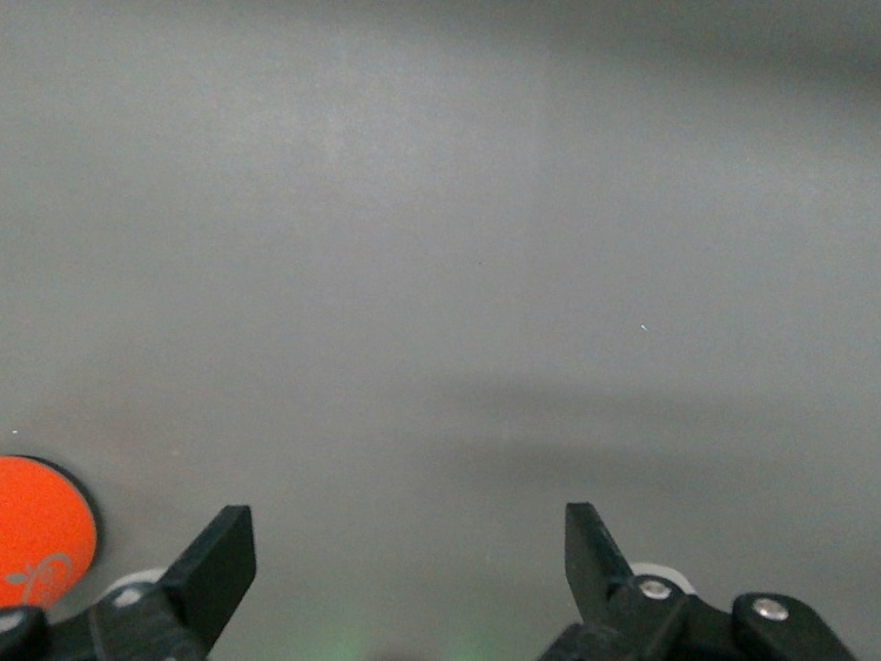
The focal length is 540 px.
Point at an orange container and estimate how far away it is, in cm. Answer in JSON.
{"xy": [41, 529], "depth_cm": 55.4}
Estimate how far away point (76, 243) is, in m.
0.58
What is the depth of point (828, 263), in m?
0.57
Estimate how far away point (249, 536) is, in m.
0.16
